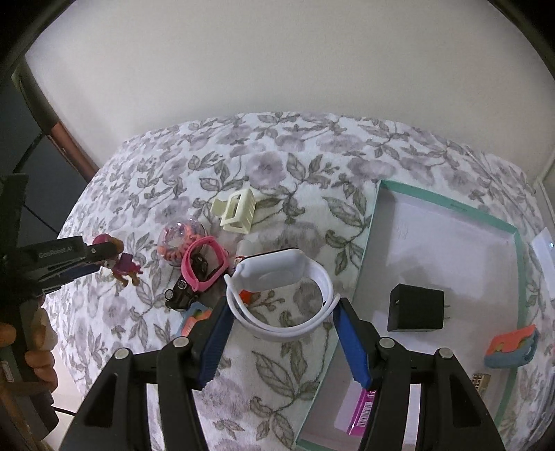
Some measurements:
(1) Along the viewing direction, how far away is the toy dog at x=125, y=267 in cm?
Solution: 20.6 cm
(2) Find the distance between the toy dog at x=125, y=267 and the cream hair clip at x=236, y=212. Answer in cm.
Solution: 15.5 cm
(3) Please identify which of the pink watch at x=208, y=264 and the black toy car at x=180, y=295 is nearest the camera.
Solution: The black toy car
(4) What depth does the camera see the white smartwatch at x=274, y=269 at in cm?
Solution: 11.8 cm
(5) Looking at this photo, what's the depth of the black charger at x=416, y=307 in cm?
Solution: 15.4 cm
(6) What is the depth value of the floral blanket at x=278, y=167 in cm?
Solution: 30.3 cm
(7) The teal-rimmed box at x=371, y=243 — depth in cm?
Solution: 22.2 cm
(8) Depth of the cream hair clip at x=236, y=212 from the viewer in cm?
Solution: 24.6 cm
